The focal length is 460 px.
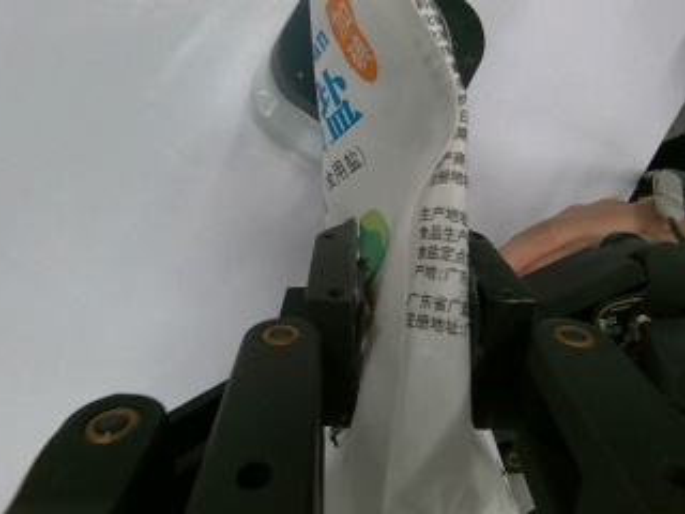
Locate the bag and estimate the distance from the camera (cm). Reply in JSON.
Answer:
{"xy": [390, 138], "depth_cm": 10.0}

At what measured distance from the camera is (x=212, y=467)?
0.168 feet

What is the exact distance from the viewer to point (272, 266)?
25.5cm

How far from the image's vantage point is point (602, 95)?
0.327 m

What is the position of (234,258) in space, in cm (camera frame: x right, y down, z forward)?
(-5.8, 0.1, 24.8)

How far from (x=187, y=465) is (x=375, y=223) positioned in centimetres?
6.3

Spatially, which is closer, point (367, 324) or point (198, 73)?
point (367, 324)

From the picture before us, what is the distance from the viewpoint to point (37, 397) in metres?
0.221

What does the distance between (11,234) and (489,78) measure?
27.9 centimetres

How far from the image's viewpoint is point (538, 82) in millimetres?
307

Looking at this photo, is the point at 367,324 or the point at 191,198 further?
the point at 191,198

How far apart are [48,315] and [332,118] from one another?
0.585 feet

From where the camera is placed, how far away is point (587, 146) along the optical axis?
32.5 cm

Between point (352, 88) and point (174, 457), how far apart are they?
89 millimetres

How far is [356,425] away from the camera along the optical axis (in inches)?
3.43

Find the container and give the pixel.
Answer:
(281, 99)

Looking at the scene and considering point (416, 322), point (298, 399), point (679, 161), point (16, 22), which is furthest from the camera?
point (679, 161)

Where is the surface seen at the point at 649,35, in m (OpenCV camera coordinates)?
(0.228, -0.165, 0.338)

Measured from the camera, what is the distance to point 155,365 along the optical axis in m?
0.238
